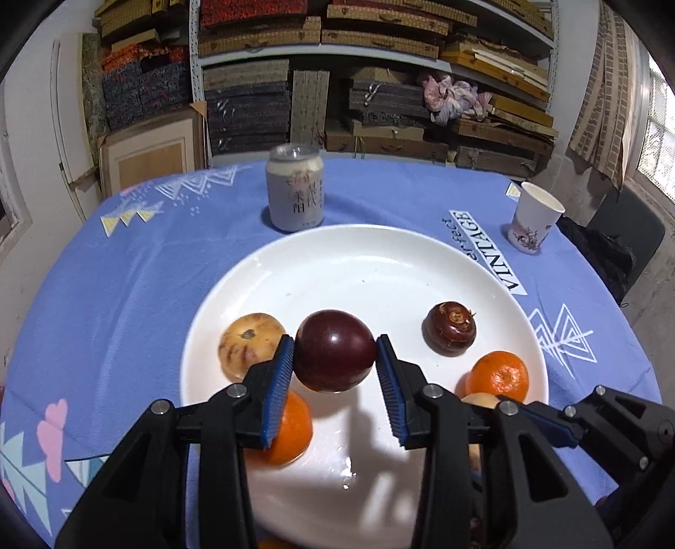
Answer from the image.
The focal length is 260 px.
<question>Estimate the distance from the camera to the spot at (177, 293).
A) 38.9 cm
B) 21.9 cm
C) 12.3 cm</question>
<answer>B) 21.9 cm</answer>
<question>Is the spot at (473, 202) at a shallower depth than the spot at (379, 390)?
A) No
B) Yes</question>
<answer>A) No</answer>
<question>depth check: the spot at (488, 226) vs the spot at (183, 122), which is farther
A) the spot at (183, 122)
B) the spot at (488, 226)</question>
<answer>A) the spot at (183, 122)</answer>
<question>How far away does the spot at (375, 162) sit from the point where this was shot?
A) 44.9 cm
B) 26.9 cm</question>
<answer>A) 44.9 cm</answer>
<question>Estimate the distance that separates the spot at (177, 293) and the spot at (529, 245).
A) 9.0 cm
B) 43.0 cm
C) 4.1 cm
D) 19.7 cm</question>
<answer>B) 43.0 cm</answer>
